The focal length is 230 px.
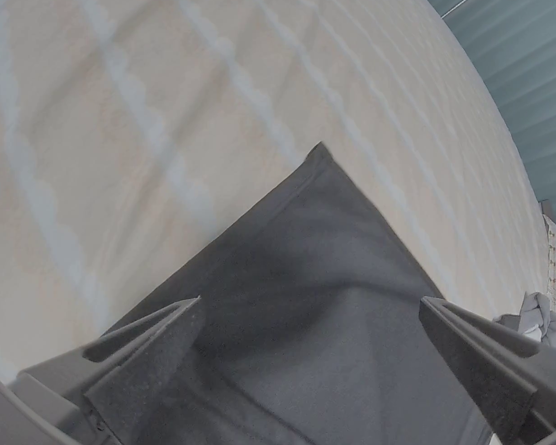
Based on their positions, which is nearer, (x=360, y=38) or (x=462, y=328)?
(x=462, y=328)

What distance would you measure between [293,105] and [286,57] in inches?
2.15

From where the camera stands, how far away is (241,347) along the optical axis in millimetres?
128

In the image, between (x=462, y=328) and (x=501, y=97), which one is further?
(x=501, y=97)

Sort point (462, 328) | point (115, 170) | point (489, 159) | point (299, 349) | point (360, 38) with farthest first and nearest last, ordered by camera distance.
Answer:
point (489, 159) > point (360, 38) > point (299, 349) > point (115, 170) > point (462, 328)

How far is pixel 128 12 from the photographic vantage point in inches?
4.80

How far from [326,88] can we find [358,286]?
0.18 metres

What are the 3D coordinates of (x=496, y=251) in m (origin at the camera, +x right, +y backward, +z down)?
(0.398, -0.326, 0.069)

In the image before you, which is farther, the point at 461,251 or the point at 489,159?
the point at 489,159

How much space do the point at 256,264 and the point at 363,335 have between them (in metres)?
0.10

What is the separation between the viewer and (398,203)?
0.701 ft

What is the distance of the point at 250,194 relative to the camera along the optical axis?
0.493 ft

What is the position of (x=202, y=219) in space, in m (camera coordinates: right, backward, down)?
(-0.044, -0.135, -0.001)

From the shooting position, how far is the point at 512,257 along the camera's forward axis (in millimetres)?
377

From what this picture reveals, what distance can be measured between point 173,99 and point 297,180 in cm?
10.0

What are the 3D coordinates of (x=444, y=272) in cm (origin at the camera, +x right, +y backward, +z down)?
(19.0, -23.3, 6.4)

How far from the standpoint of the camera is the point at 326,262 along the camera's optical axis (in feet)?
0.52

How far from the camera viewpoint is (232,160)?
14.8cm

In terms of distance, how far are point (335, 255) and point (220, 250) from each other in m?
0.08

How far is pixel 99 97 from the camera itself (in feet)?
0.37

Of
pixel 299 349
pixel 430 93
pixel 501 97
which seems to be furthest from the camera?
pixel 501 97

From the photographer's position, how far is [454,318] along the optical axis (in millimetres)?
69

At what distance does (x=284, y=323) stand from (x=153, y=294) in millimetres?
76
